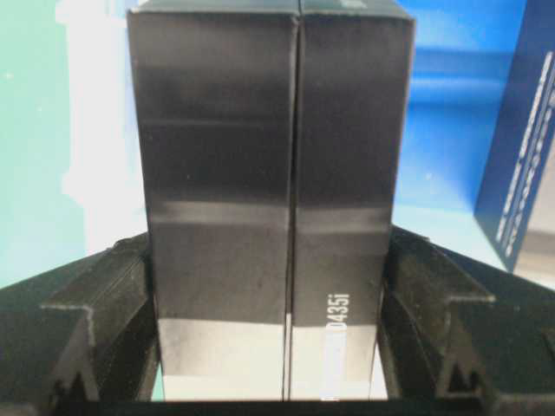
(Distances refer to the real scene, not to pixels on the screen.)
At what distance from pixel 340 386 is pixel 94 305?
66 mm

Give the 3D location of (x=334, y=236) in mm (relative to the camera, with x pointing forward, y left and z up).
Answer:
(115, -12, -4)

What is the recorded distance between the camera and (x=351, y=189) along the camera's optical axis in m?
0.110

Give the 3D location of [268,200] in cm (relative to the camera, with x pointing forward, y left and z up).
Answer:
(11.2, 0.1, 0.3)

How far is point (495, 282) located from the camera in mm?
101

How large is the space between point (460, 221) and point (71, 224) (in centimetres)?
29.6

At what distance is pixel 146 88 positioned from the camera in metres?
0.099

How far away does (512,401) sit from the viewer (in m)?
0.078

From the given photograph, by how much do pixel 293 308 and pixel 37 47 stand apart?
1.145 feet

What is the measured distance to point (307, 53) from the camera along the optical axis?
0.317ft

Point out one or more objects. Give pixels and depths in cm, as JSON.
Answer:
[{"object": "box", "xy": [269, 172], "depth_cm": 10.9}]

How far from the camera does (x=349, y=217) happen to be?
11.3 cm

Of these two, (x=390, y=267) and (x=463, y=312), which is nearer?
(x=463, y=312)

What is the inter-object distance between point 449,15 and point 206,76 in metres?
0.279

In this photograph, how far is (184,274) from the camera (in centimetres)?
12.0

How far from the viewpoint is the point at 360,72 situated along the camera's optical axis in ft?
0.322

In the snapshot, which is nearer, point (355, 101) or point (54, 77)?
point (355, 101)

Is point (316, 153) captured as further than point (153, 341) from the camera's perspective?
No
